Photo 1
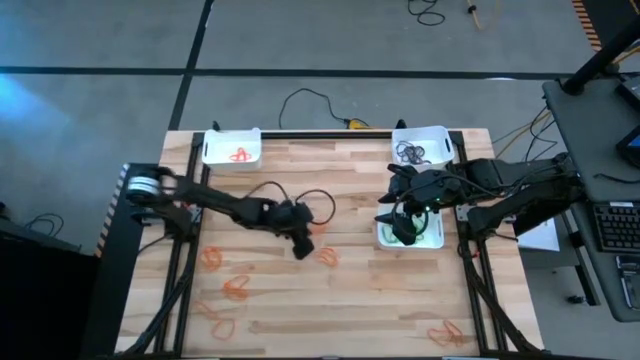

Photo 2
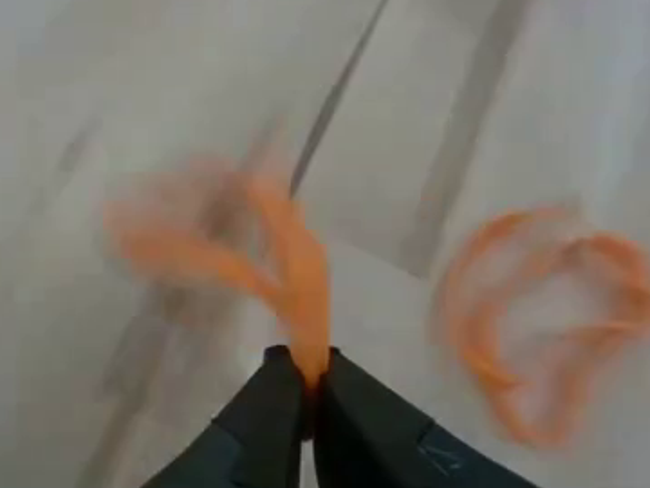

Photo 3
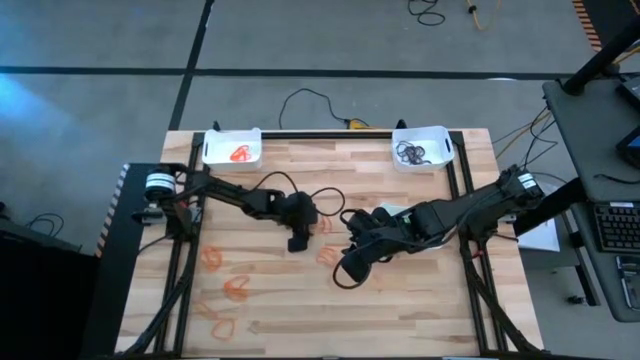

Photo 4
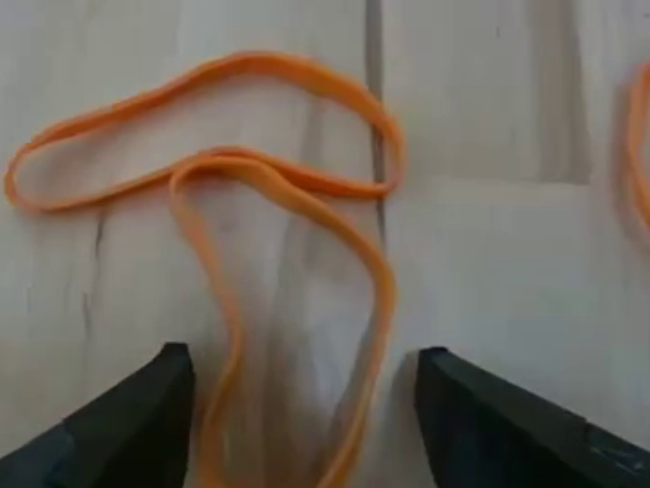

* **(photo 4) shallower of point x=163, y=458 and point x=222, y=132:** point x=163, y=458
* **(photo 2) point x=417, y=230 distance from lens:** 7 inches
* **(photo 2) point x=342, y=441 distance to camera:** 3 inches
